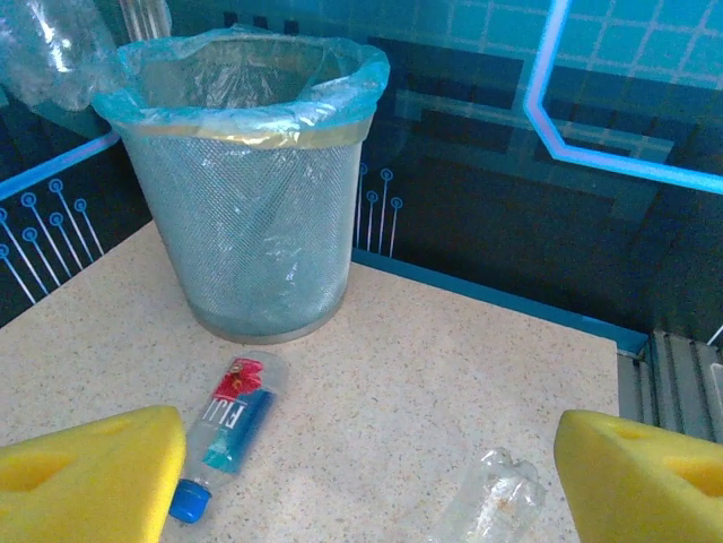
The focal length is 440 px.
Counting only the direction the gripper points, the bin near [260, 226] is ahead of the jaw tips by 12.5 inches.
For the fingers to line up with the bin, the hand should shift 4.0 inches left.
Relative to my fingers, the blue-capped bottle is on my left.
The fingertips would draw level with the blue-capped bottle after a forward move of 8.4 inches.
